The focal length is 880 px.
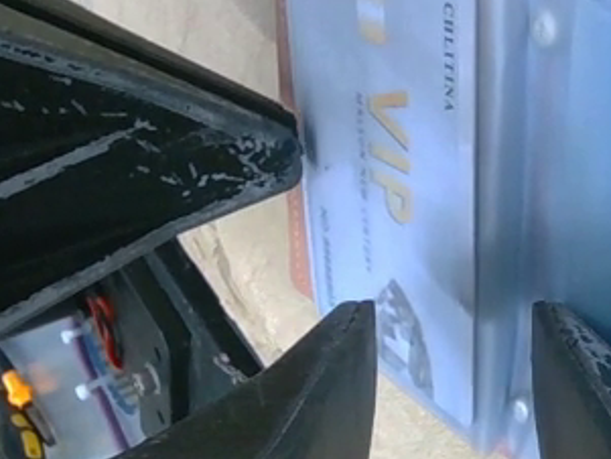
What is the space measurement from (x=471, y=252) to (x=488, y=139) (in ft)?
0.069

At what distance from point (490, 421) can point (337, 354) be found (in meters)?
0.062

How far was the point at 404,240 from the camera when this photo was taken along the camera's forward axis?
16.5 cm

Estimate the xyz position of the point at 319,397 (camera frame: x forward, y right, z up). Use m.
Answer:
(0.099, 0.002, -0.018)

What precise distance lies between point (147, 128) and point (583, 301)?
0.083 meters

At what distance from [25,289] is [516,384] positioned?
0.089 meters

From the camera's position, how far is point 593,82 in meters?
0.117

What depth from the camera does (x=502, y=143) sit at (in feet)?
0.444

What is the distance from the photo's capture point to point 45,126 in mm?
158

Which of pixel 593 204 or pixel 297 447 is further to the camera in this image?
pixel 593 204

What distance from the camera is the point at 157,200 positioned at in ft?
0.570

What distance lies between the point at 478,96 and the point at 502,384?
0.183ft

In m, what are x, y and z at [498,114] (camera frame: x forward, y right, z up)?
(0.134, 0.030, 0.018)

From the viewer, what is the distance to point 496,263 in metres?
0.146

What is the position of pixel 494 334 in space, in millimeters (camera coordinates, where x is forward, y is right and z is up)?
(154, 34, -18)

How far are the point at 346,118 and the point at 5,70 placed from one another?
5.9cm

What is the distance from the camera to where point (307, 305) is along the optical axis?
24.4 centimetres

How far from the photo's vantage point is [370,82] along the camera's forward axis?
0.158 meters

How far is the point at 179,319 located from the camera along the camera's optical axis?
340mm
